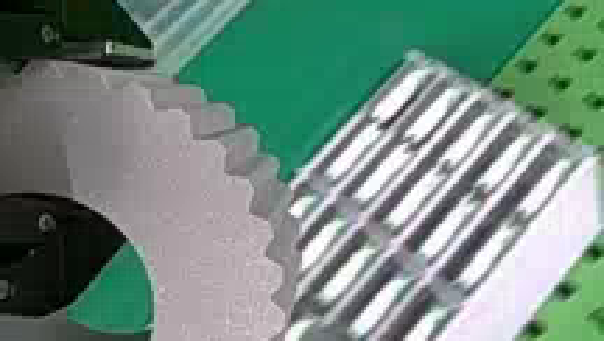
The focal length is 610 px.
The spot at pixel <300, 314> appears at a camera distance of 0.521 m.
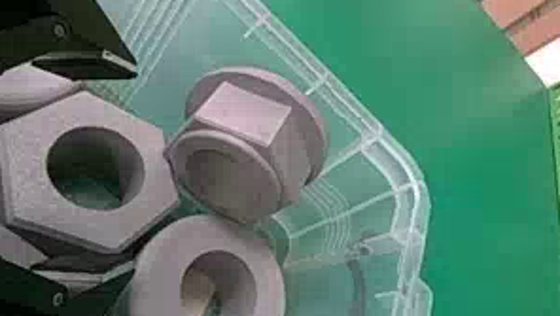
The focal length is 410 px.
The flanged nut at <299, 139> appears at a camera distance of 0.245 m.
